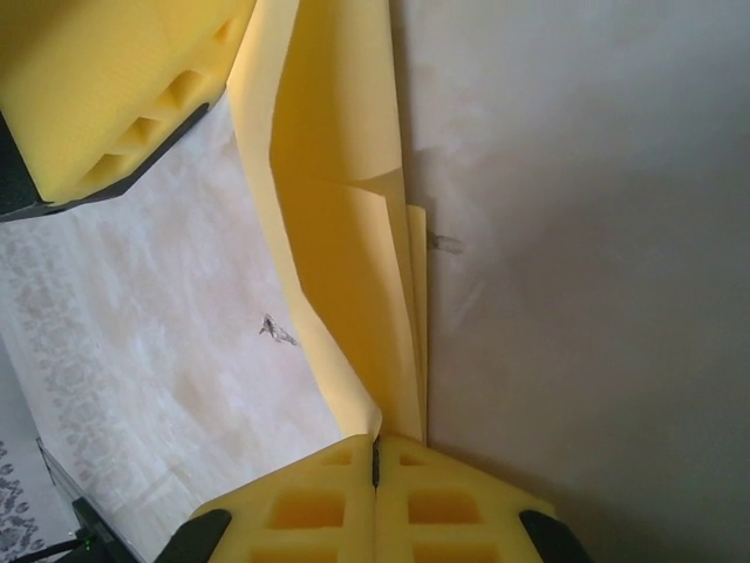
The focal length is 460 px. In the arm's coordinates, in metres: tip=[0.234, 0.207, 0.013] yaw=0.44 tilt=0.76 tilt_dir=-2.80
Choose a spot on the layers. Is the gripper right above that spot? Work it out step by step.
Layers: at (353, 259)
Where the gripper would land: (394, 448)
Offset right in the picture ≈ -0.005 m
Offset up in the picture ≈ 0.041 m
Picture right, in the arm's axes = (cos(yaw), sin(yaw)) = (cos(0.44), sin(0.44)) = (0.905, 0.426)
Picture up, in the arm's axes = (-sin(yaw), cos(yaw)) = (-0.426, 0.905)
Move = offset right × picture right + offset up × picture up = -0.005 × (0.905, 0.426) + 0.041 × (-0.426, 0.905) = (-0.022, 0.035) m
Goal = tip + move = (0.234, 0.207) + (-0.022, 0.035) = (0.212, 0.242) m
Distance to move = √((-0.022)² + 0.035²) = 0.041 m
Lined up (within 0.02 m)? 0.041 ≥ 0.02, so no
